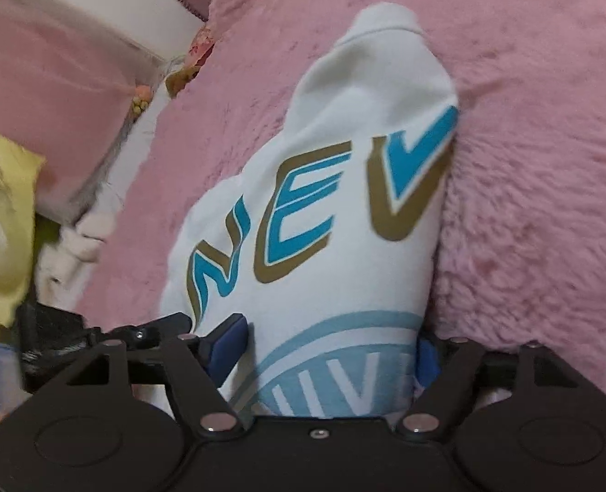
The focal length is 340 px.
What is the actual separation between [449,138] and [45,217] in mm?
1380

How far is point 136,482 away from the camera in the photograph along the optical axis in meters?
0.041

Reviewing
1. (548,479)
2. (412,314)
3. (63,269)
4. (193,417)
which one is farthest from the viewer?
(63,269)

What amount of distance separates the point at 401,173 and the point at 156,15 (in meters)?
1.993

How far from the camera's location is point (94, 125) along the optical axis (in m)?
1.230

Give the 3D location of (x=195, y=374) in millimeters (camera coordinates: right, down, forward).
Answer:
(-26, 31, 75)

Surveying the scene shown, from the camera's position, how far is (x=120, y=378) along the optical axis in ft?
0.222

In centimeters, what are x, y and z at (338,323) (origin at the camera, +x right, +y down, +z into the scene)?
(1.1, 2.6, 11.1)

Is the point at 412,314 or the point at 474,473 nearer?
the point at 474,473

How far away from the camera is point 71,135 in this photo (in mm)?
1160

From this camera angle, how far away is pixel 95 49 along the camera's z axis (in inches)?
48.43

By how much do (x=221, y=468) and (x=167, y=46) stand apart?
6.366ft

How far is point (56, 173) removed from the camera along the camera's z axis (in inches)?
43.27

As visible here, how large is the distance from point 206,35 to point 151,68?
0.326 meters

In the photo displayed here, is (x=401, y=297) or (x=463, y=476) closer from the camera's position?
(x=463, y=476)

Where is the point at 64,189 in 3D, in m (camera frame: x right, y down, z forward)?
(-0.943, -0.220, 1.093)

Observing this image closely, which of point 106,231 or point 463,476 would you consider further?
point 106,231

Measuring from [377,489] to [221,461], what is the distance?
0.086 feet

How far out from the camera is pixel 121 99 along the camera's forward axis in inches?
51.79

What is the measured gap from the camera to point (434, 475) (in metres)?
0.043

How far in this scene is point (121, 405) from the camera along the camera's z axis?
2.30 inches

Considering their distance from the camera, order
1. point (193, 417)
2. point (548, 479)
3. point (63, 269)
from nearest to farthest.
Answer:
point (548, 479) < point (193, 417) < point (63, 269)
